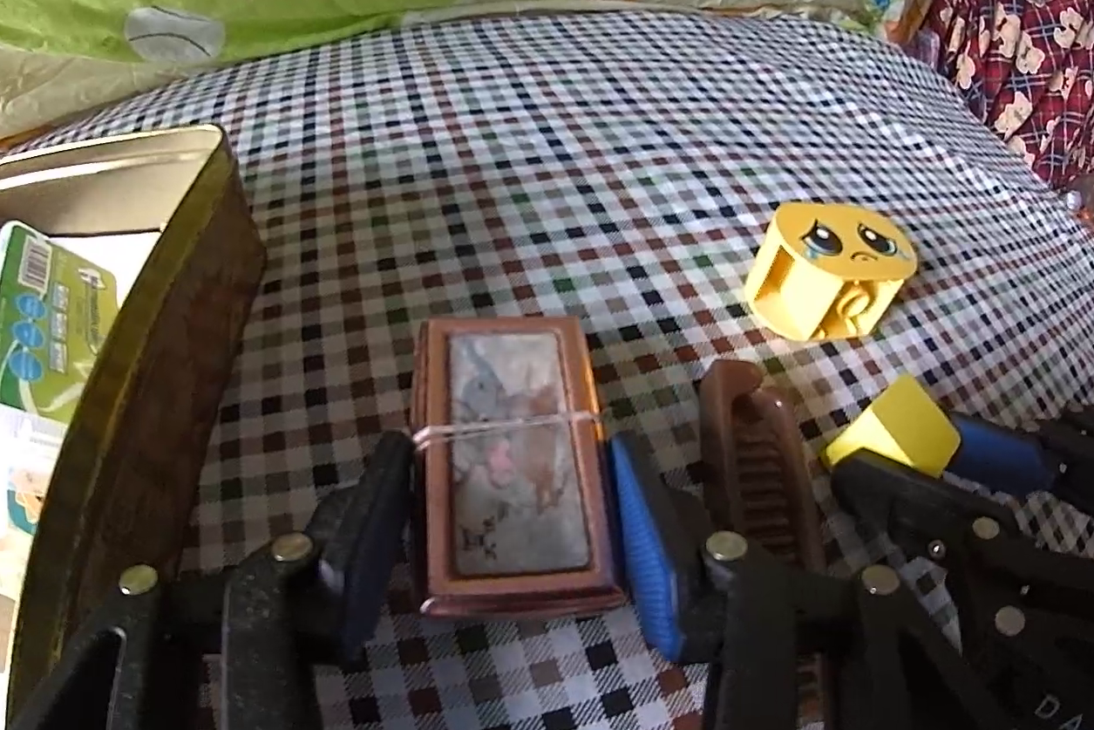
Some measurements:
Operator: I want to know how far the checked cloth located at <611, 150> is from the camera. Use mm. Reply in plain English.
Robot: Relative to the camera, the checked cloth located at <611, 150> sits at a depth of 229 millimeters.
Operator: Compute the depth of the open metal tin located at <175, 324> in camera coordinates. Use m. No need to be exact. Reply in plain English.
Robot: Looking through the camera, the open metal tin located at <175, 324> is about 0.12 meters away.
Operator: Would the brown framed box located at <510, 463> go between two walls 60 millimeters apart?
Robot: yep
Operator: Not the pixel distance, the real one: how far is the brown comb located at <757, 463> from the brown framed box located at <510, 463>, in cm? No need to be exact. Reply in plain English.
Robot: The distance of the brown comb located at <757, 463> from the brown framed box located at <510, 463> is about 6 centimeters.
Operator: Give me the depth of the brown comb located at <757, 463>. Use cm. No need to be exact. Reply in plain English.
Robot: The brown comb located at <757, 463> lies at roughly 12 centimeters from the camera.
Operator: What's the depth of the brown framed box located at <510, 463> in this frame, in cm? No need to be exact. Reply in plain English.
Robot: Looking through the camera, the brown framed box located at <510, 463> is about 11 centimeters away.
